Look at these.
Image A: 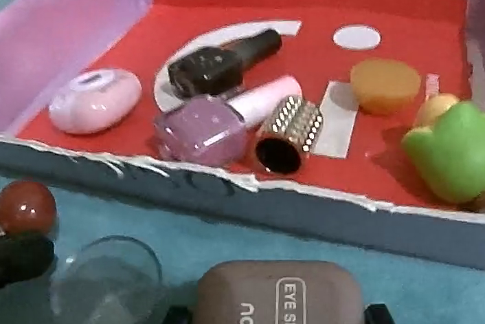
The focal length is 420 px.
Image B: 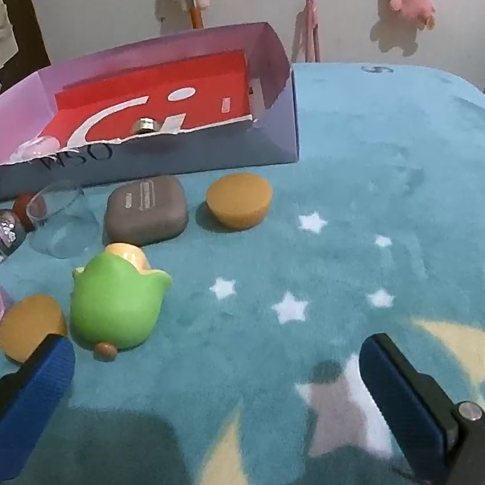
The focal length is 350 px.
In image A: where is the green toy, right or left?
Right.

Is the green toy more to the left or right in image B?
Left.

